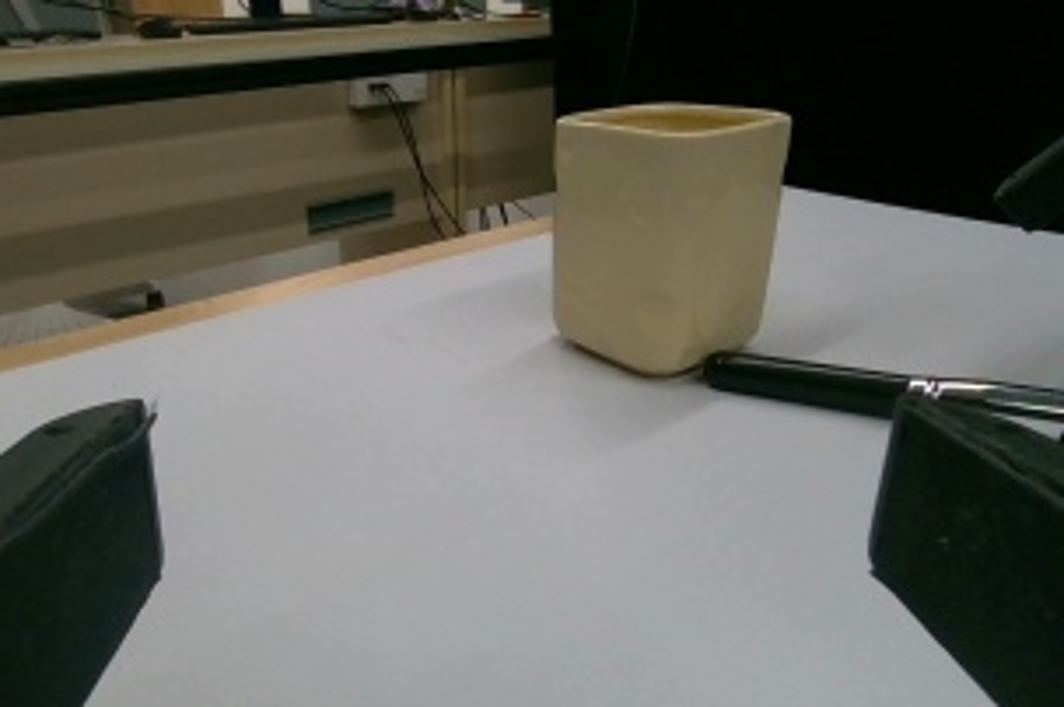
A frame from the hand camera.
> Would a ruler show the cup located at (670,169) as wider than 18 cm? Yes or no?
No.
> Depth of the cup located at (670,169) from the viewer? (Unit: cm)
Around 30.0 cm.
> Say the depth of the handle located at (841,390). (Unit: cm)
Around 31.1 cm.
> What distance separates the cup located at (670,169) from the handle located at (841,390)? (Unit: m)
Around 0.115 m.
